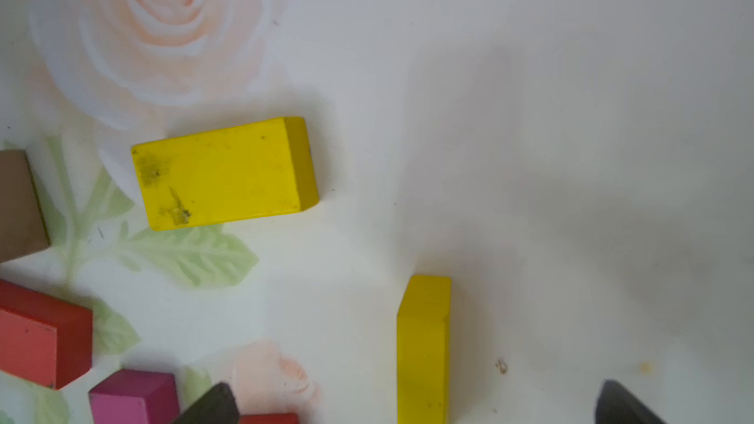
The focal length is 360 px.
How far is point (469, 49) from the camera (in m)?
0.122
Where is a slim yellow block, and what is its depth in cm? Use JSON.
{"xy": [237, 173], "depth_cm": 12.6}
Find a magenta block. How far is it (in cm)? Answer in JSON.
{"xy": [136, 397], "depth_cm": 15.1}
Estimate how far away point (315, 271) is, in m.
0.144
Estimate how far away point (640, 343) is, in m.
0.128
